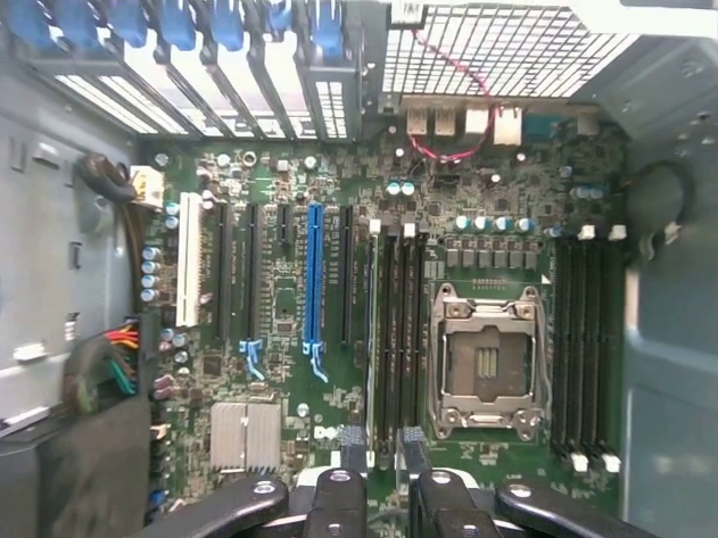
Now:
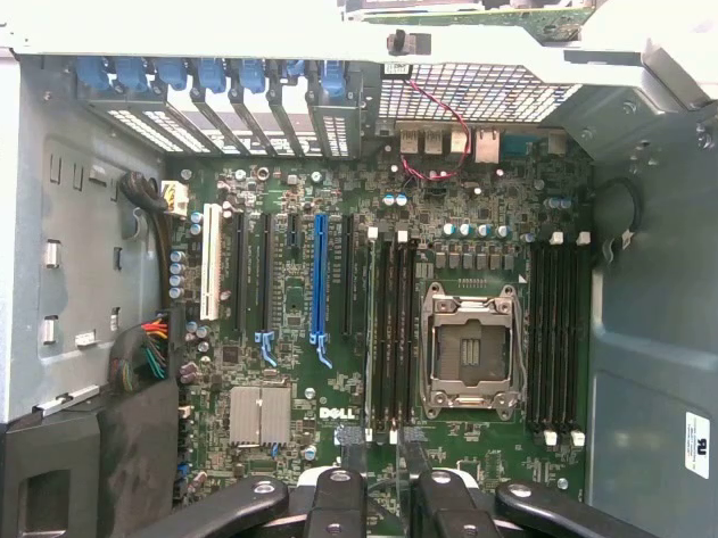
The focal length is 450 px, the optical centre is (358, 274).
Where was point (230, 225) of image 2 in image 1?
[212, 218]
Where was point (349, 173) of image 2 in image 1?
[348, 158]
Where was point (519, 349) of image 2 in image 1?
[542, 360]
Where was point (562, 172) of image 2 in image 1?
[591, 157]
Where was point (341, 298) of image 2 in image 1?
[339, 301]
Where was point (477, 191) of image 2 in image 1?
[495, 179]
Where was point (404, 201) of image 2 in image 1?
[411, 190]
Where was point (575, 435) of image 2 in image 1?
[607, 459]
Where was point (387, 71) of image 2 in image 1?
[395, 17]
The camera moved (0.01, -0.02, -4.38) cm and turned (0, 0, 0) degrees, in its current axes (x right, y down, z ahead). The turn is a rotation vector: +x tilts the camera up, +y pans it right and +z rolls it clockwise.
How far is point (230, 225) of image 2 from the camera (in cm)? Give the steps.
Match in image 1: (212, 218)
Lens distortion: small
With the camera's turn undone = (212, 218) rotated by (0, 0, 0) degrees = (212, 218)
Parallax in x = 212 - 230 = -18 px
Pixels from centre = 212 - 358 = -146 px
Depth = (focal length * move right - pixels from centre * move ahead) / parallax = (450 * 0.01 - (-146) * (-4.38)) / (-18) = (4.5 - 639.48) / (-18) = -634.98 / (-18) = 35.3 cm
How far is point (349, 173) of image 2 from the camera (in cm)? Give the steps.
Match in image 1: (348, 158)
Lens distortion: small
With the camera's turn undone = (348, 158) rotated by (0, 0, 0) degrees = (348, 158)
Parallax in y = 158 - 173 = -15 px
Pixels from centre = 158 - 274 = -116 px
Depth = (focal length * move down - pixels from centre * move ahead) / parallax = (450 * (-0.02) - (-116) * (-4.38)) / (-15) = (-9 - 508.08) / (-15) = -517.08 / (-15) = 34.5 cm
